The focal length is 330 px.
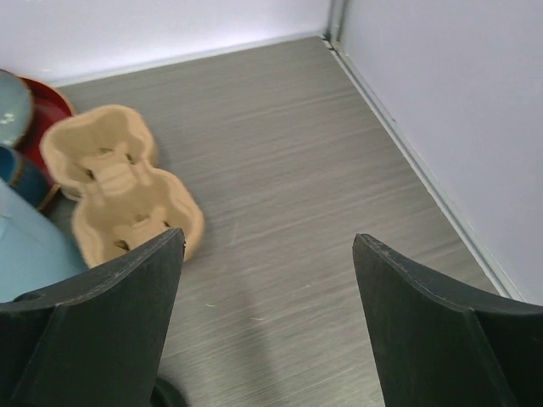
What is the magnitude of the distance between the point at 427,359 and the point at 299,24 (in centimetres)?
59.2

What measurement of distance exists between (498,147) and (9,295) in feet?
1.46

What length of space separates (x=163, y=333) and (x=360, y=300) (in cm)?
24.4

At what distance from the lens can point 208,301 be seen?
325 mm

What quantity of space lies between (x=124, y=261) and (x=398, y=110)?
43.8cm

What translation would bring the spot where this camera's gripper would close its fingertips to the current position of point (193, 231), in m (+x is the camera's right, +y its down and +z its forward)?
(-0.069, 0.007, 0.150)

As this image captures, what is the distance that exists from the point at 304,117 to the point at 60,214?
324mm

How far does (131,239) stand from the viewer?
1.088 feet

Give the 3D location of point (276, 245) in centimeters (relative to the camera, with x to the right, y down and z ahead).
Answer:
(0.4, 4.6, 35.7)

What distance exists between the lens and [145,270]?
10.8 cm

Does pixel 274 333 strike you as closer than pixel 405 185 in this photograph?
Yes

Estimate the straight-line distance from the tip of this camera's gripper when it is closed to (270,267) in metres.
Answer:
0.20

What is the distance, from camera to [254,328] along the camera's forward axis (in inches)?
12.29

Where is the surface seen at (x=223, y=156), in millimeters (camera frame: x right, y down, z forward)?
(-62, -59, 420)

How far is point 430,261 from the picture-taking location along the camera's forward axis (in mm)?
351

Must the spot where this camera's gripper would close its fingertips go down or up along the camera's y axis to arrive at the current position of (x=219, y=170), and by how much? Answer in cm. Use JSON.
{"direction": "up", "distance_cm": 5.9}

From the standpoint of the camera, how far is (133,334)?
9.9 centimetres

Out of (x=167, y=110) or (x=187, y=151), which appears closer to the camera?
(x=187, y=151)

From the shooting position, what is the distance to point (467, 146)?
36.4cm

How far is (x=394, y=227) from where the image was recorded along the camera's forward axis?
0.37 meters

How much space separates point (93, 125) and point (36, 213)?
13.5cm

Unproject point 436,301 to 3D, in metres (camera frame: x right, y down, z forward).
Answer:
(0.038, 0.023, 0.076)

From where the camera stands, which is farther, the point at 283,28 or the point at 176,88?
the point at 283,28

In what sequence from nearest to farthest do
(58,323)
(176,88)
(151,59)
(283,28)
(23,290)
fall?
(58,323), (23,290), (176,88), (151,59), (283,28)

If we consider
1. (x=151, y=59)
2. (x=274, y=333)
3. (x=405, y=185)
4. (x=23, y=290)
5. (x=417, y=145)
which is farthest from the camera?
(x=151, y=59)

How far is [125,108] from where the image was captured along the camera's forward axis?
0.37 m

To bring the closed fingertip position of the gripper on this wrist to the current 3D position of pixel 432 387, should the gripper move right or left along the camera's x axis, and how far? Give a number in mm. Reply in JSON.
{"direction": "right", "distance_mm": 41}
